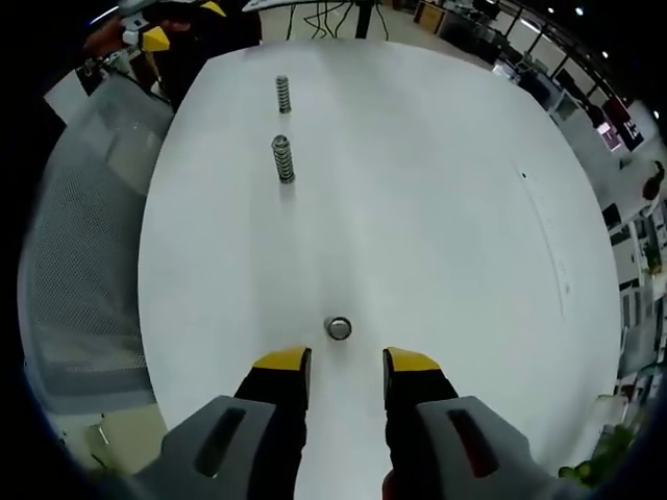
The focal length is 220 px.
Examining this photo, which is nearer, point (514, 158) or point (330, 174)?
point (330, 174)

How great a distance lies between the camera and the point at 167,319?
0.540ft

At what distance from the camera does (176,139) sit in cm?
22.7

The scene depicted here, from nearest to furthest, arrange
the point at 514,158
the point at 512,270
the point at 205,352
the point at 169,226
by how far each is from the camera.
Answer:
the point at 205,352 < the point at 169,226 < the point at 512,270 < the point at 514,158

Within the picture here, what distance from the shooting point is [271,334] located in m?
0.176

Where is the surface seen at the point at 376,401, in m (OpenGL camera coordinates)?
(0.031, -0.133, -0.167)

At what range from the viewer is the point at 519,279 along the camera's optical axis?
0.216 meters

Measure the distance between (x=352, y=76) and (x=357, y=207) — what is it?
27.6cm

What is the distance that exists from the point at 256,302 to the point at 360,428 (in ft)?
0.499

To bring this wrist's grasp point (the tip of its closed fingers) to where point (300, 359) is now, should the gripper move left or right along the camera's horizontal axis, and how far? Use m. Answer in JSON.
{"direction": "left", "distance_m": 0.024}

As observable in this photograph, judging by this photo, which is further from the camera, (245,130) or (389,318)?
(245,130)

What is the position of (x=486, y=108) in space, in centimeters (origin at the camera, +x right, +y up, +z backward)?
(31.5, 31.9, -32.5)

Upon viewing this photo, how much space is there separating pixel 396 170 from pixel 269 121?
178mm

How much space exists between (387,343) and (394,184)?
16.3 cm

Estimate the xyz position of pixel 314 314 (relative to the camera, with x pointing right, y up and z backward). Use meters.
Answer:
(-0.024, -0.051, -0.184)

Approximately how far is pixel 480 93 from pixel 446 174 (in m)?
0.380

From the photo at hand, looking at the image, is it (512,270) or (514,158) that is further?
(514,158)

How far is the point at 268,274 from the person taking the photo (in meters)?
0.190

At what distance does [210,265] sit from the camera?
0.186 meters

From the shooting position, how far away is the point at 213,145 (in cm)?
22.6

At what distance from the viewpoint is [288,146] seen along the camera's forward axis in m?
0.168

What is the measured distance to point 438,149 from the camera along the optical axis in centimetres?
25.6

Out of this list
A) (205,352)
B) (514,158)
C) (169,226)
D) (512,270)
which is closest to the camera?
(205,352)

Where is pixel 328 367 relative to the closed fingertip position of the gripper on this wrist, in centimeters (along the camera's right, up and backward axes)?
(-1.5, -3.5, -4.7)

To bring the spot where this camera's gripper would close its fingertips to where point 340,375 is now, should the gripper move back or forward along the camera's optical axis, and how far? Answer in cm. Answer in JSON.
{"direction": "forward", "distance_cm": 4.6}

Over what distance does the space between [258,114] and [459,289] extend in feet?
1.096

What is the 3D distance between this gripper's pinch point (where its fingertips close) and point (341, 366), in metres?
0.060
